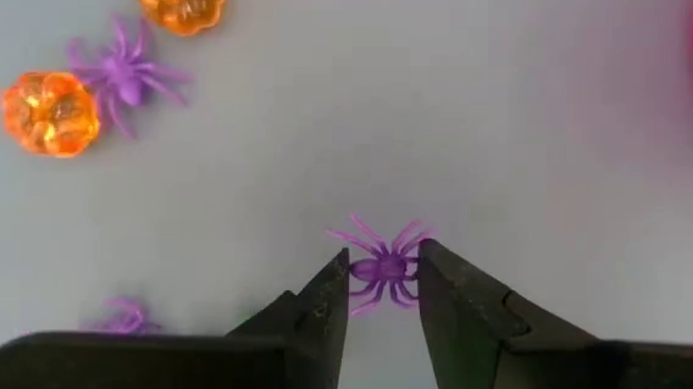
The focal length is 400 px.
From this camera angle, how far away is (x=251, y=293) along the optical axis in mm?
128

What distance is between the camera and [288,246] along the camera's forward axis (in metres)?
0.126

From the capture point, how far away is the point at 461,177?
125 millimetres

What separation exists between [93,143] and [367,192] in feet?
0.275

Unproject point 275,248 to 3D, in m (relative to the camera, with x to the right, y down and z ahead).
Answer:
(-0.023, 0.017, 0.125)

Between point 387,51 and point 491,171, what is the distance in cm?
4.9

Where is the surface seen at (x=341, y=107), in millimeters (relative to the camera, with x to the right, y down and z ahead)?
(-2, -26, 118)

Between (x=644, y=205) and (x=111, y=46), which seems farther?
(x=644, y=205)

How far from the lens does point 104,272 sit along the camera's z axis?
12.3 cm

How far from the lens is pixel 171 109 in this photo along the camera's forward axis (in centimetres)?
11.5

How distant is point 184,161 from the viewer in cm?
11.8

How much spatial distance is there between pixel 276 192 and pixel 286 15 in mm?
52

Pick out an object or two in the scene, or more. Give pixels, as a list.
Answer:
- small purple spider (383, 265)

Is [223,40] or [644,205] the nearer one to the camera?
[223,40]

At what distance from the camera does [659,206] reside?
0.133m

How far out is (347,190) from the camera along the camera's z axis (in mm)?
124

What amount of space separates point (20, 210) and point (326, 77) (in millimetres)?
102
